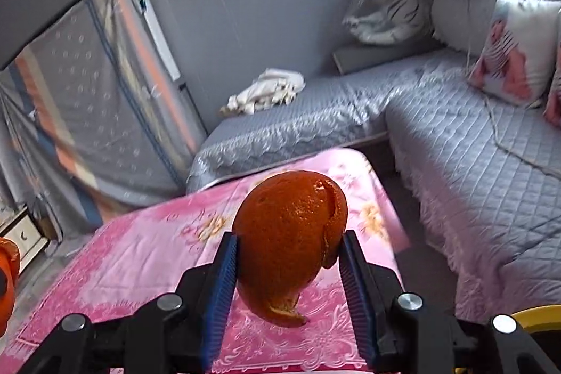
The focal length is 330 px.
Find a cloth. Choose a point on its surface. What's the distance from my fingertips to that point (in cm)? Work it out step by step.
Where the fingertips would meet: pixel (292, 246), depth ≈ 12.9 cm
Cloth: pixel (277, 87), depth ≈ 189.7 cm
Ahead = object depth - fingertip depth = 189.7 - 12.9 = 176.8 cm
Right of the fingertips ≈ -7.7 cm
Down from the fingertips ≈ -43.9 cm
Total distance = √(ahead² + right² + down²) = √(176.8² + (-7.7)² + (-43.9)²) = 182.3 cm
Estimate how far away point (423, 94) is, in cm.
118.9
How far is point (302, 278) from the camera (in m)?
0.114
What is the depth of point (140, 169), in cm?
210.9
